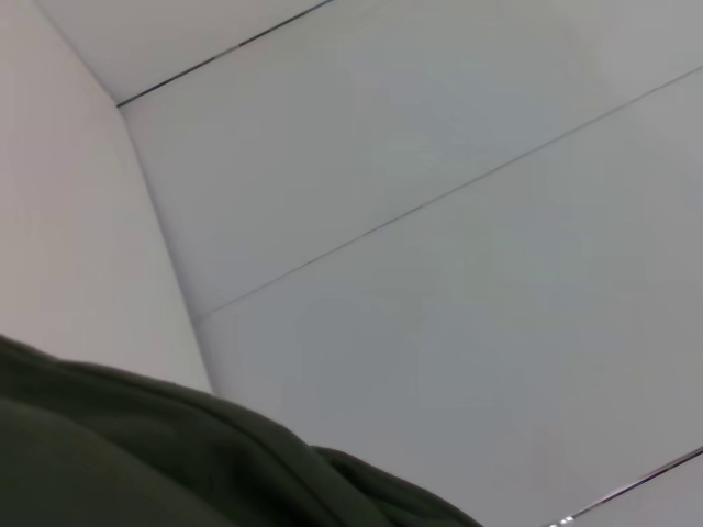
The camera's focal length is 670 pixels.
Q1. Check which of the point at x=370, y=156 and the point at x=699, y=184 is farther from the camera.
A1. It's the point at x=370, y=156.

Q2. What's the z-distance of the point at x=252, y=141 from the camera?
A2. Estimated at 96.9cm.

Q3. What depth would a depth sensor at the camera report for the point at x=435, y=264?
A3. Roughly 81.7cm.

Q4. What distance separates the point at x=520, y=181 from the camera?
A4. The camera is 84.5cm from the point at x=520, y=181.

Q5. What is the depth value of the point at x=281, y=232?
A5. About 89.1cm.

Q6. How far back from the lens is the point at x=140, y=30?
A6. Maybe 95.6cm.

